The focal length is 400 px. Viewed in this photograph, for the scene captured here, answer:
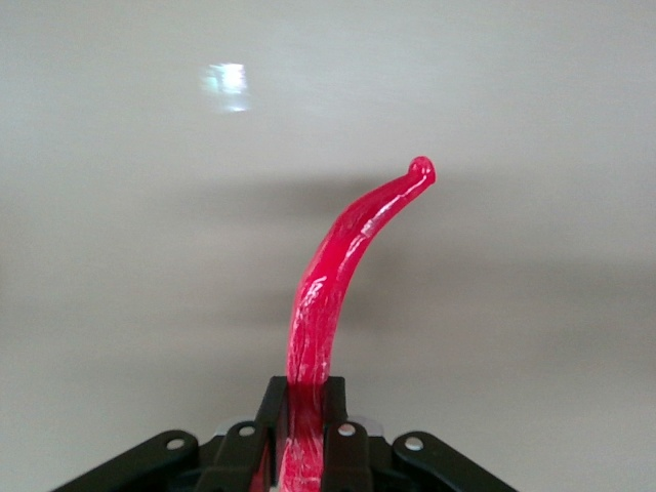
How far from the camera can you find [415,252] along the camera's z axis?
0.988 feet

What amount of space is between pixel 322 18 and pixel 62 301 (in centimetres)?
30.0

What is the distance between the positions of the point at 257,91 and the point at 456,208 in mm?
162

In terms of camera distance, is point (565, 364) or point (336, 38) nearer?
point (336, 38)

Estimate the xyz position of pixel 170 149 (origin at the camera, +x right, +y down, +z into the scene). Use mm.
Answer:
(-116, -73, 285)

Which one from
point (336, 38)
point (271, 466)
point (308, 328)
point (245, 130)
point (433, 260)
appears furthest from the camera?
point (433, 260)

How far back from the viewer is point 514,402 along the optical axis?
0.340m

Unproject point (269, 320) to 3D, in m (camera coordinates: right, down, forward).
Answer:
(-0.051, 0.057, 0.325)

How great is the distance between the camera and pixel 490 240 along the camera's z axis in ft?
0.969

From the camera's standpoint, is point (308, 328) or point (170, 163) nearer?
point (308, 328)

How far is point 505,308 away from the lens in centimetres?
31.2

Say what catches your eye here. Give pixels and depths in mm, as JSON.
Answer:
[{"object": "chili pepper", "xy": [333, 296], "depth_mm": 160}]

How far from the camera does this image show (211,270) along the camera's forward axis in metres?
0.313

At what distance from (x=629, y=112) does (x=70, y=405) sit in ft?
1.667

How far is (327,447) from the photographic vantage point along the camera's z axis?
0.110 meters

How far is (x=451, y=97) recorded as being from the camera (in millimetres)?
265

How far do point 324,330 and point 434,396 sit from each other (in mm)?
224

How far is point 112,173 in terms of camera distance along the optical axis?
292 millimetres
